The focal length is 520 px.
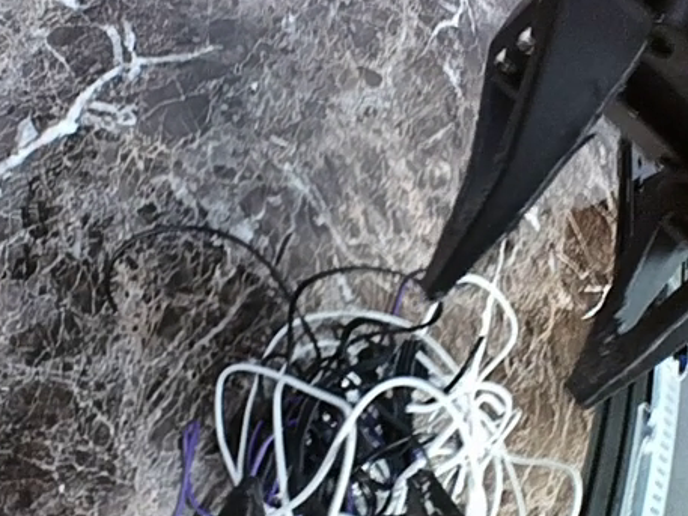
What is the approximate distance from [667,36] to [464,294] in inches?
7.65

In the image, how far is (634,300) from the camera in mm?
127

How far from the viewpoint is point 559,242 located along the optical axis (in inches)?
13.19

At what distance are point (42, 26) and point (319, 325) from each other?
0.582 feet

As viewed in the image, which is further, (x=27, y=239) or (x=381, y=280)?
(x=381, y=280)

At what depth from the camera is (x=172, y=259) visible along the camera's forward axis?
0.186 metres

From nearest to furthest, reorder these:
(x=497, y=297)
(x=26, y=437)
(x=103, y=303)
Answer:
1. (x=26, y=437)
2. (x=103, y=303)
3. (x=497, y=297)

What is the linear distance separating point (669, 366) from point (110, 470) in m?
0.422

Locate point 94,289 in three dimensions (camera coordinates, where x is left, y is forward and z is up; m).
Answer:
(0.087, 0.166, -0.012)

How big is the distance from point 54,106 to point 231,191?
8.2cm

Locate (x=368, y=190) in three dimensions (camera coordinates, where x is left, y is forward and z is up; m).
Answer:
(-0.012, 0.253, 0.033)

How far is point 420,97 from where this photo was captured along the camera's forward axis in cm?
30.3

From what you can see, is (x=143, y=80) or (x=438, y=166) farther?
(x=438, y=166)

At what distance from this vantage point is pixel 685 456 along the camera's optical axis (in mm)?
356

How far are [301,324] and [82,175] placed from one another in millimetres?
104

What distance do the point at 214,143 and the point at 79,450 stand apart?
13.5cm

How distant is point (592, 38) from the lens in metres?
0.081

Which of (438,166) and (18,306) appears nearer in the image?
(18,306)

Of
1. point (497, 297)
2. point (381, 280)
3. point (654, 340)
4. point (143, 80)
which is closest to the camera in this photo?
point (654, 340)

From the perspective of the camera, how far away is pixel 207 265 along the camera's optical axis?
0.635 feet

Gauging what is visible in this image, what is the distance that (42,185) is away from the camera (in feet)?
0.544

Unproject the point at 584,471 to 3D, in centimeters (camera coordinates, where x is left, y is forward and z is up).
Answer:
(-14.9, 27.9, -13.4)

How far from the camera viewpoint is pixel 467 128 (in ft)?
1.046
